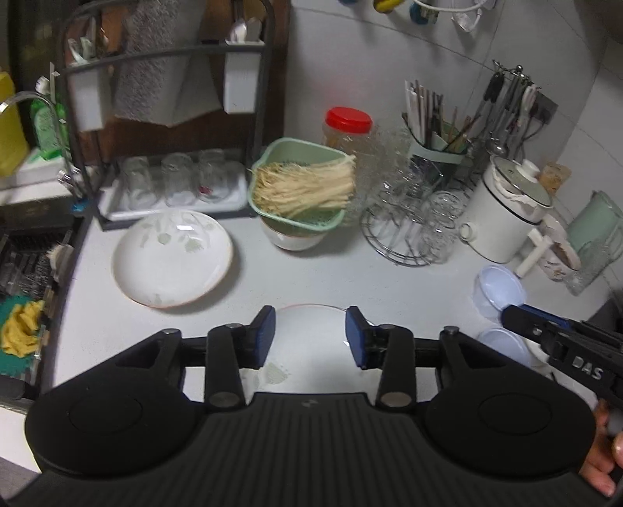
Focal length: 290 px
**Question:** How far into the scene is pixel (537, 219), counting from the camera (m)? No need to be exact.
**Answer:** 0.45 m.

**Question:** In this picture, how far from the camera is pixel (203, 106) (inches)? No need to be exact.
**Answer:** 14 in.

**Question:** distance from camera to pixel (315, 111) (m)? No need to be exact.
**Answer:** 0.54 m.

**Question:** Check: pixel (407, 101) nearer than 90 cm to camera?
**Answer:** Yes.

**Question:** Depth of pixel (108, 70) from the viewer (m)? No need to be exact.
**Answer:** 0.25 m.

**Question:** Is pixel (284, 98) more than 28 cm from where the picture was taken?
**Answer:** Yes.

